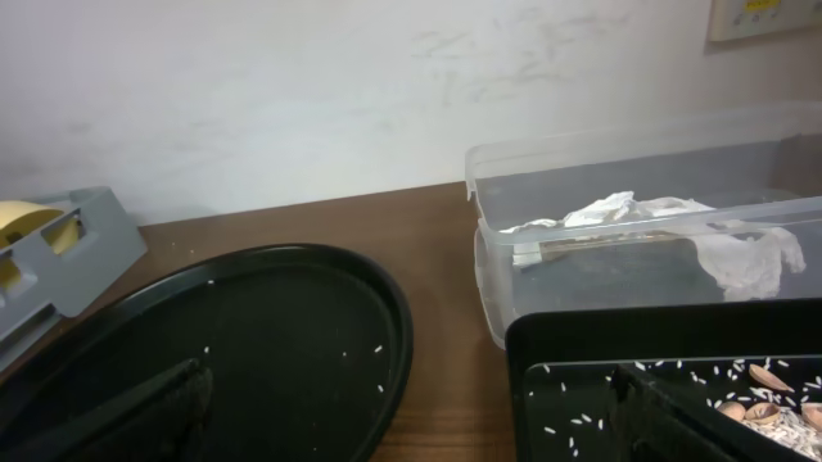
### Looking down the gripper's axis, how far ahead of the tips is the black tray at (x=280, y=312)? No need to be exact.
~27 centimeters

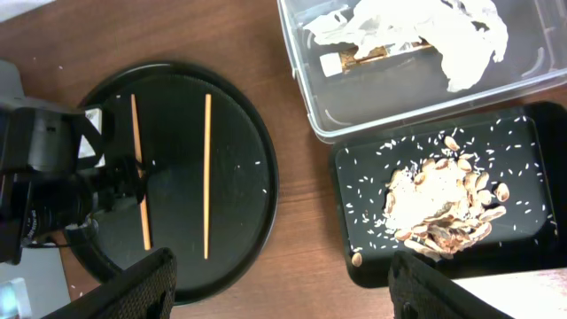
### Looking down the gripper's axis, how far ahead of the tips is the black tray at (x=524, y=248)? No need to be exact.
~21 centimeters

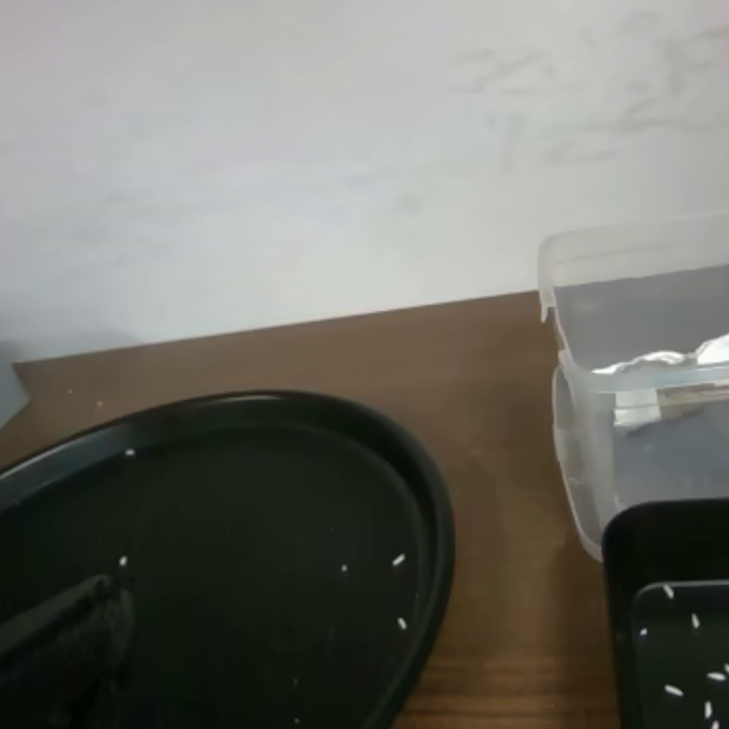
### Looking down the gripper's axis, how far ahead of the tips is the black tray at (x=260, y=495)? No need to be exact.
~27 centimeters

